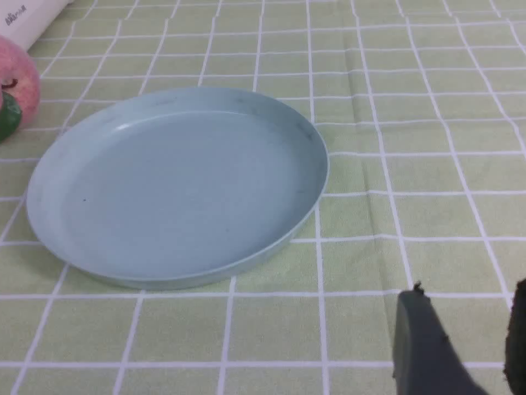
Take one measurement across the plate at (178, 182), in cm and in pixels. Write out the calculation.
Actual size ≈ 18.7 cm
Opposite edges: (30, 223), (327, 154)
Apparent size = √((327 - 30)² + (223 - 154)²) = 305 px
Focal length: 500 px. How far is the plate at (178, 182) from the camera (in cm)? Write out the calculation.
Distance = focal length × actual size / apparent size = 500 × 18.7 / 305 = 30.7 cm
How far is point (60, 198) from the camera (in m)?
0.319
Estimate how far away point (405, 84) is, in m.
0.414
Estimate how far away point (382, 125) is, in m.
0.373
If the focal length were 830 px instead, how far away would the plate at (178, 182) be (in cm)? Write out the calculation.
Distance = focal length × actual size / apparent size = 830 × 18.7 / 305 = 50.9 cm
